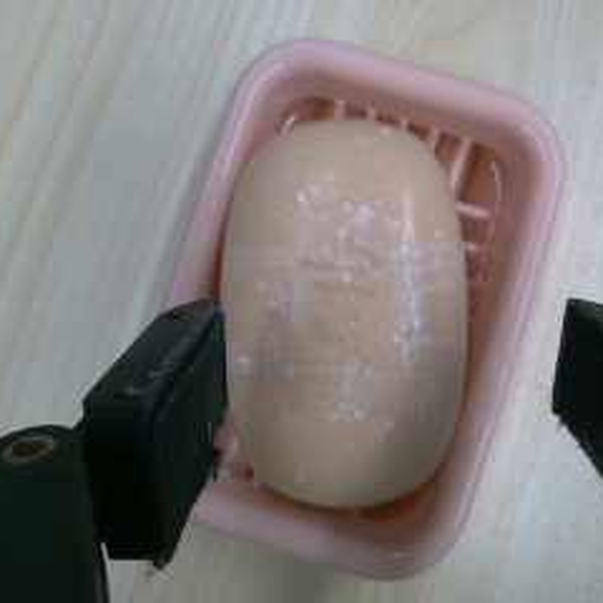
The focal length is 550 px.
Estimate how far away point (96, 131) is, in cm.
16.6
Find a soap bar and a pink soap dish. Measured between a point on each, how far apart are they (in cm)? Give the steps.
Soap bar: at (342, 247), depth ≈ 11.8 cm
Pink soap dish: at (315, 81), depth ≈ 14.1 cm
Difference in the image plane ≈ 4.6 cm
Depth difference = 14.1 - 11.8 = 2.3 cm
Total distance = √(difference in the image plane² + depth difference²) = √(4.6² + 2.3²) = 5.1 cm
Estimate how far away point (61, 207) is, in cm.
16.5
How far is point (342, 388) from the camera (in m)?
0.117
